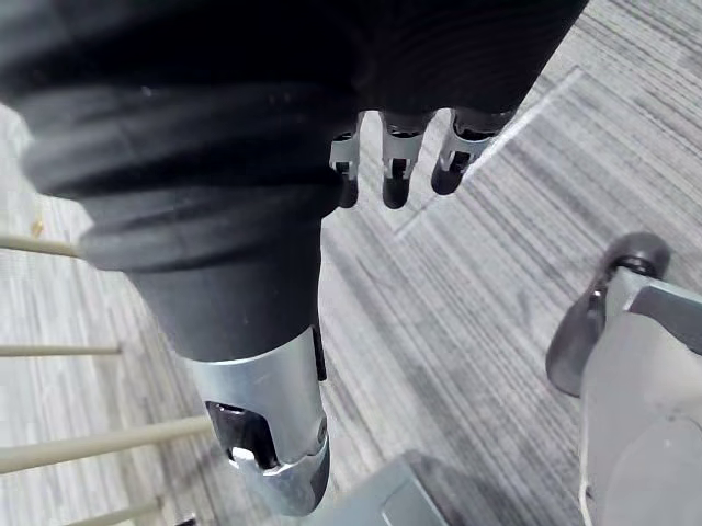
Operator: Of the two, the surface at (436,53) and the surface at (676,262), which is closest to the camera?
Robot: The surface at (436,53) is nearer.
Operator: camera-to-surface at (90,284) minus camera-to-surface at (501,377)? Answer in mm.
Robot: Around 656 millimetres, I think.
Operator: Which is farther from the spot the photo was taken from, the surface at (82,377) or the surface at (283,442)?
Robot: I think the surface at (82,377).
